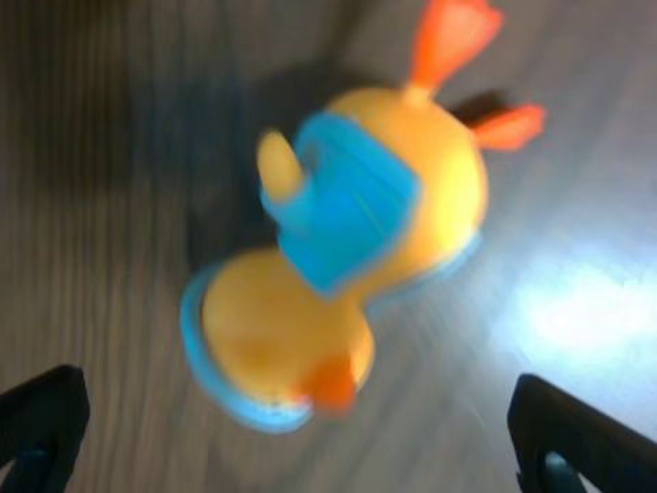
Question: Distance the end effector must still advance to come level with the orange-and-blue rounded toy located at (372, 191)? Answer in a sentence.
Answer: The axial distance from the jaws to the orange-and-blue rounded toy located at (372, 191) is 2.3 centimeters.

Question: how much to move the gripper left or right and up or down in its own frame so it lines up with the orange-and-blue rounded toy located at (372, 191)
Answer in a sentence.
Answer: Move the gripper 1.8 centimeters to the right and 4.1 centimeters up.

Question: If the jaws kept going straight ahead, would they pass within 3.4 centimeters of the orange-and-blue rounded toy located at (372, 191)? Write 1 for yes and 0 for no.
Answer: 0

